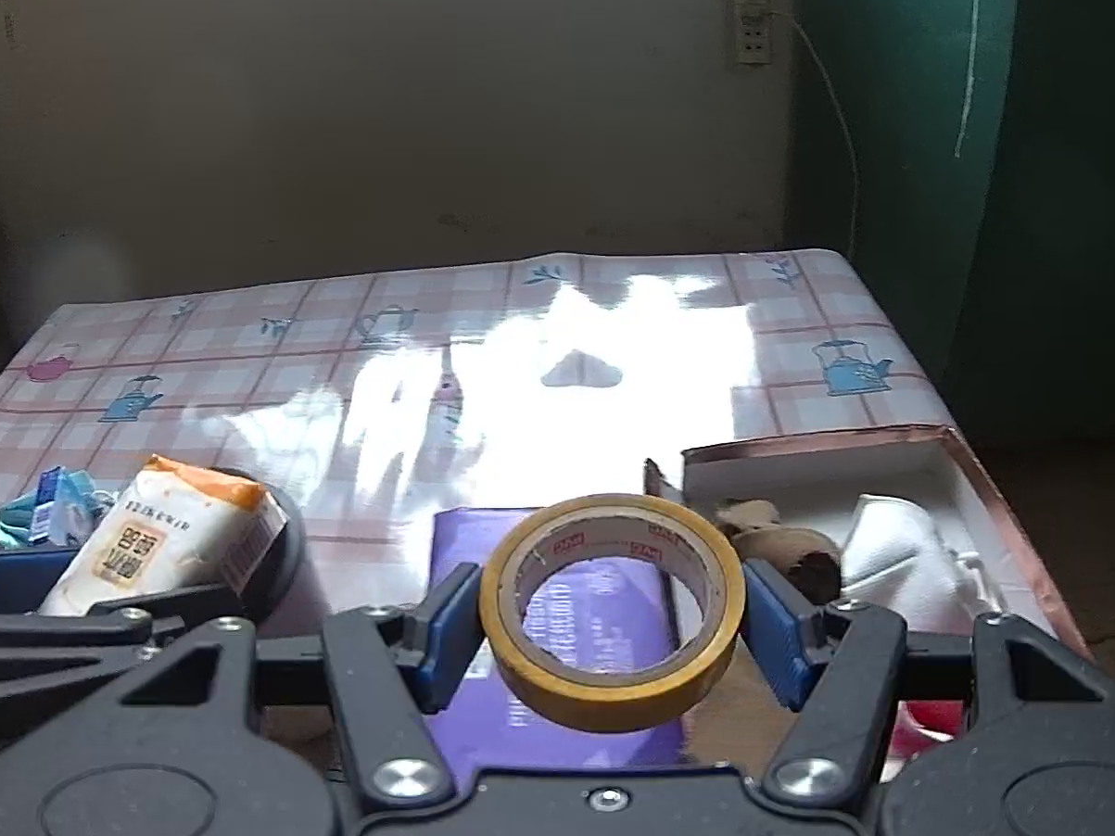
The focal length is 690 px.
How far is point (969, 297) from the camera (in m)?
0.71
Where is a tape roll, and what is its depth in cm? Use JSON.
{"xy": [659, 532], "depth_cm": 14.6}
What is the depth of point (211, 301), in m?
0.61
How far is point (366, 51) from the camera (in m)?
0.97
